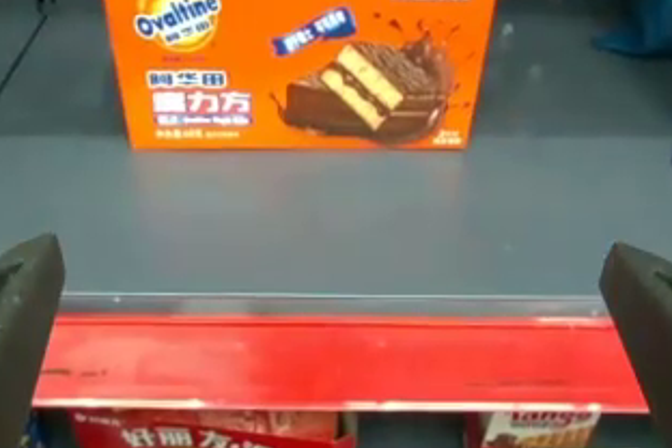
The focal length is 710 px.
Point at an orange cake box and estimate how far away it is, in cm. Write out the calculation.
Position in the image: (298, 31)
Endpoints: (110, 36), (487, 36)
Size in the image = 487 − 110 = 377 px
True size ≈ 18.0 cm
Distance from the camera = focal length × true size / size in the image = 710 × 18.0 / 377 = 33.9 cm
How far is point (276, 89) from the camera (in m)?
0.35
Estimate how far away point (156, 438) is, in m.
0.61
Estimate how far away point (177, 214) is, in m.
0.33
